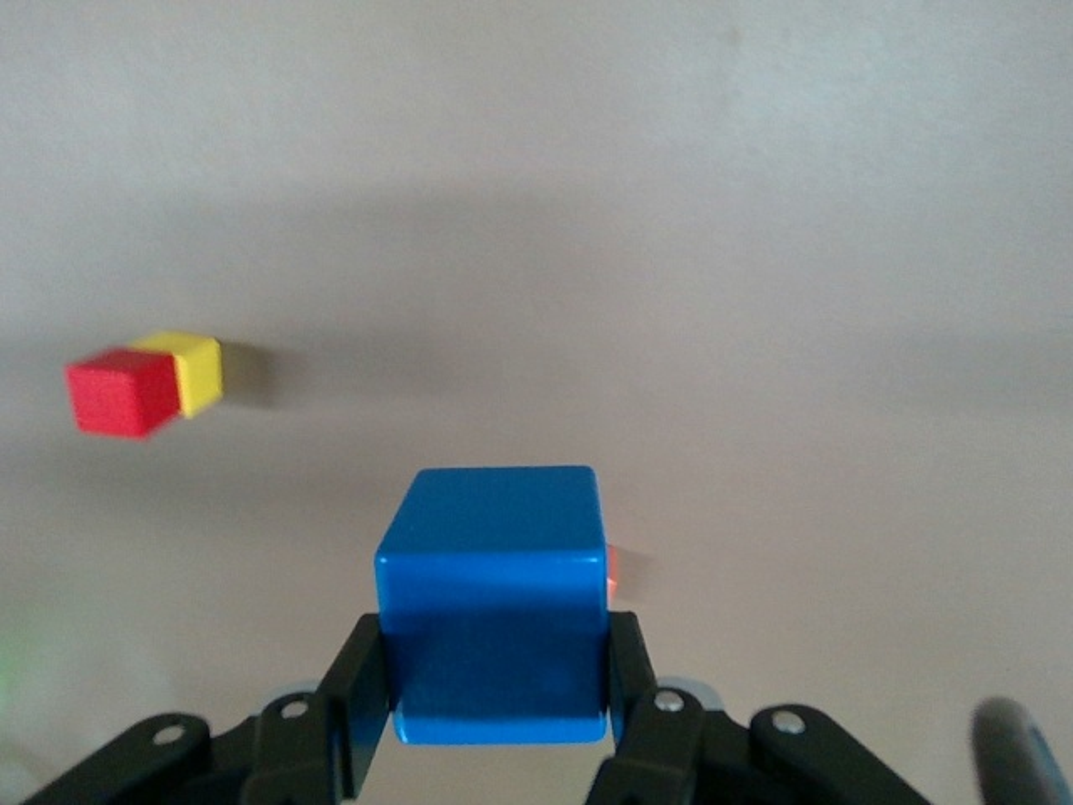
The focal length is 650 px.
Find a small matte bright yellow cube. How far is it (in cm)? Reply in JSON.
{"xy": [195, 353], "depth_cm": 49.6}
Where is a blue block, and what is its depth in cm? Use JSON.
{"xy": [493, 554], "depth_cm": 13.8}
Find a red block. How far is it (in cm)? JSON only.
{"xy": [124, 389], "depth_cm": 43.4}
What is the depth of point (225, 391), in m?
0.542
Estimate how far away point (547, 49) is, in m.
0.425
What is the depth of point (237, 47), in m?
0.442
